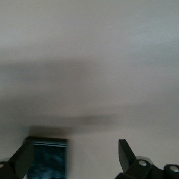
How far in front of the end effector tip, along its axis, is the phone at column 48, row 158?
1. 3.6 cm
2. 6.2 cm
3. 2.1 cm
2
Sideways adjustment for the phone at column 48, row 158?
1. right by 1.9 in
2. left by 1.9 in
2
